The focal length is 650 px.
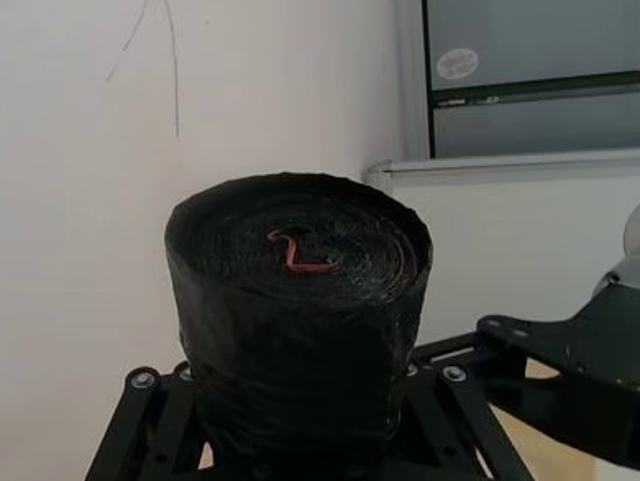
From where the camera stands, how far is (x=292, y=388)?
0.389ft

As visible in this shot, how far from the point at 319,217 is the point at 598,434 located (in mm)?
123

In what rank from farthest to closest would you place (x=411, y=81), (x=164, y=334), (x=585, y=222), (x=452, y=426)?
(x=411, y=81)
(x=585, y=222)
(x=164, y=334)
(x=452, y=426)

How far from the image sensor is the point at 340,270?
123 mm

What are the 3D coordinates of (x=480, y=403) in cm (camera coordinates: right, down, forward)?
(3.6, 3.7, 15.0)

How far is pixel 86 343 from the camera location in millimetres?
375

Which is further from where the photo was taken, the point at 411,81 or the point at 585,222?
the point at 411,81

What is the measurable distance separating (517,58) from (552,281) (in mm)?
341

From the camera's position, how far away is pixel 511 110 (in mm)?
914

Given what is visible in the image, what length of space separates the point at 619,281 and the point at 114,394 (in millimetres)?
294

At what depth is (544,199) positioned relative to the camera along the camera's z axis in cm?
72.3

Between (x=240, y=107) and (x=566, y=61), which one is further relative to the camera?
(x=566, y=61)

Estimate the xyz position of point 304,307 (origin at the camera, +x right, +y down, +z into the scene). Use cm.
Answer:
(-0.3, 1.1, 10.8)

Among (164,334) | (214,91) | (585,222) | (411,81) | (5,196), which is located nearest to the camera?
(5,196)

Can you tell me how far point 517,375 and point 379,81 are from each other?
682mm

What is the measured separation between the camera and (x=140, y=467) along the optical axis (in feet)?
0.444

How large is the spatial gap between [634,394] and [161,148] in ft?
1.091

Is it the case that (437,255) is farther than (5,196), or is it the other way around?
(437,255)

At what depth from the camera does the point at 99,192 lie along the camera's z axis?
1.246ft

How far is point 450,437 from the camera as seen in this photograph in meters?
0.143

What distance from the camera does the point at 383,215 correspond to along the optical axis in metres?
0.138

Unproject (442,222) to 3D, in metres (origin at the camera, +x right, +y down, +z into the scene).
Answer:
(0.141, -0.021, 0.764)

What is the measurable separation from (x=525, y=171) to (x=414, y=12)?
0.338m
